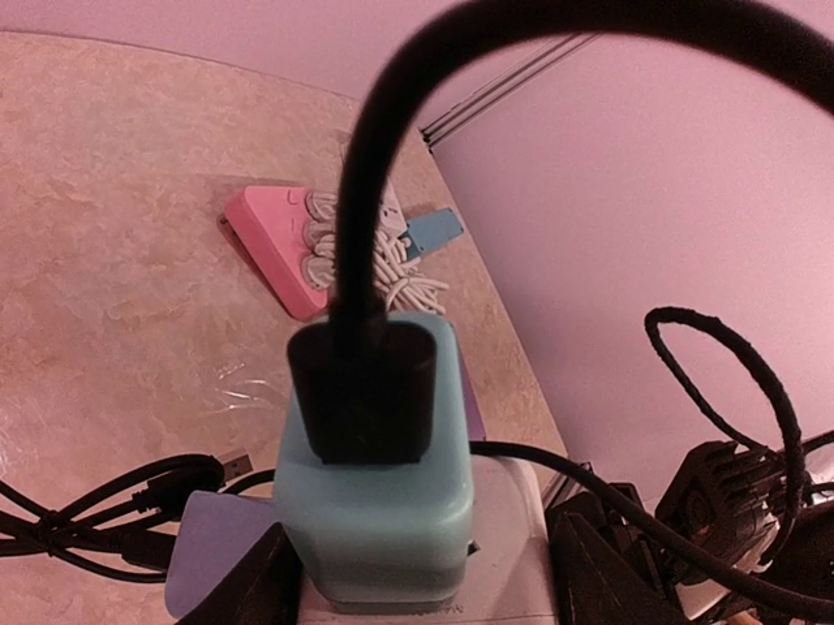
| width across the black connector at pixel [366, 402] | 1.7 centimetres |
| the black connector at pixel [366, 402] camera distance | 5.6 centimetres |
